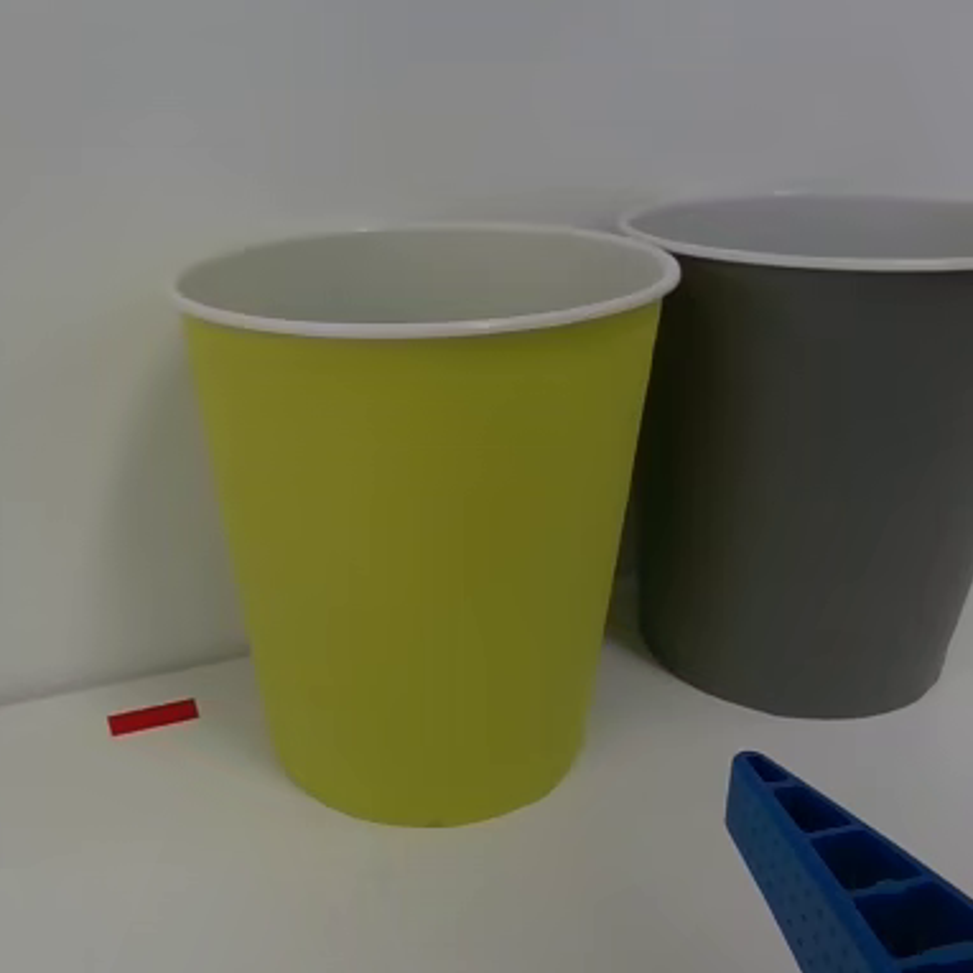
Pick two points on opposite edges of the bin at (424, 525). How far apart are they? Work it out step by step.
Actual size ≈ 28.7 cm
Edge pixels: (426, 230), (426, 826)
Apparent size = 826 - 230 = 596 px
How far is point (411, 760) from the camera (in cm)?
42.1
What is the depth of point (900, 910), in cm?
11.2
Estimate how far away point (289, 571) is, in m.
0.40
